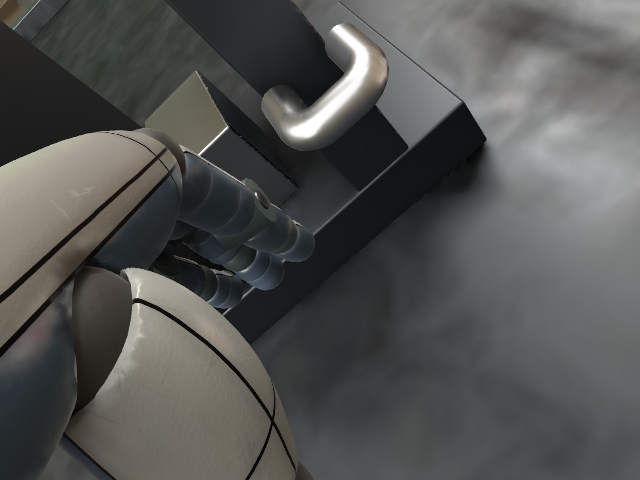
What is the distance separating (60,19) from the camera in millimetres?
1007

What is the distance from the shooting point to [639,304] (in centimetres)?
26.3

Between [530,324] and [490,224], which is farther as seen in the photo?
[490,224]

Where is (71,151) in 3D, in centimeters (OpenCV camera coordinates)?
(-4.3, -1.5, 10.0)

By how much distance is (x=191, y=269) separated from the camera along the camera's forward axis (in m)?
0.190

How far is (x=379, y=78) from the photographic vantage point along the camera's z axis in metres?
0.234

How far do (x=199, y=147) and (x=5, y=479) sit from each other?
28.4cm

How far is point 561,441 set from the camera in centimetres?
25.6

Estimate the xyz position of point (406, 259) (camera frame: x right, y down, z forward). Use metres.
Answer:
(0.053, 0.012, 0.349)

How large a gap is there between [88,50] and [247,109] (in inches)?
20.52

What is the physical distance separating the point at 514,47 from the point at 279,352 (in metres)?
0.253

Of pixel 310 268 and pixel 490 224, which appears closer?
pixel 490 224

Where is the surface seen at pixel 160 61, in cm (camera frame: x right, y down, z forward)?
(-19.1, -21.4, 68.6)

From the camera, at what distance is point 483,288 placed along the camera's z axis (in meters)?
0.311

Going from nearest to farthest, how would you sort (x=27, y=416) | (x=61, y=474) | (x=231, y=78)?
1. (x=27, y=416)
2. (x=61, y=474)
3. (x=231, y=78)

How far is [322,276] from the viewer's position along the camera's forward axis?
1.226ft

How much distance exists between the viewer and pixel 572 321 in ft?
0.908

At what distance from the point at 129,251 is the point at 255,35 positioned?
0.186 m

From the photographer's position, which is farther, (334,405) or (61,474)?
(61,474)

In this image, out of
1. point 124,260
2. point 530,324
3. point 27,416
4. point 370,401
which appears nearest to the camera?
point 27,416

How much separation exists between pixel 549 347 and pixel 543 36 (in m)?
0.207

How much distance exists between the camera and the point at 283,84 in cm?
27.6

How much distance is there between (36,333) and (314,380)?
11.45 inches
